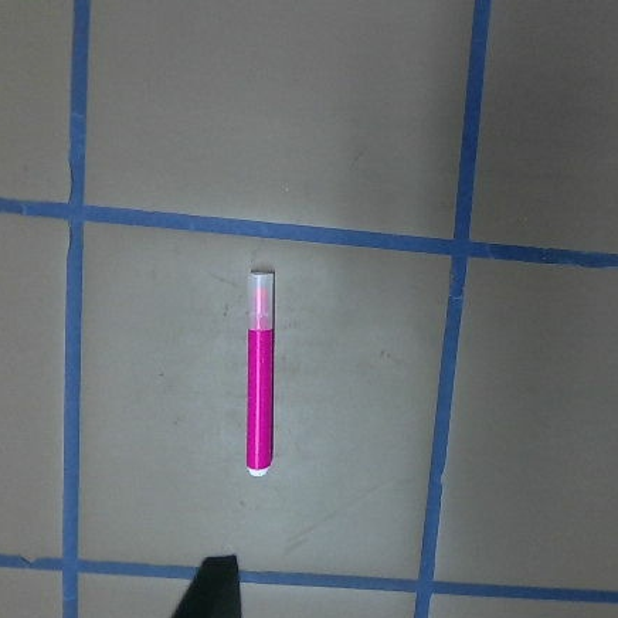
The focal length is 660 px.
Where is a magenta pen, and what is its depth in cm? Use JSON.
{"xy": [260, 421], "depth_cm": 40.9}
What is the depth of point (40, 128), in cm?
38.0
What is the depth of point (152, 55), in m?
0.377
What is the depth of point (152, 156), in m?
0.387
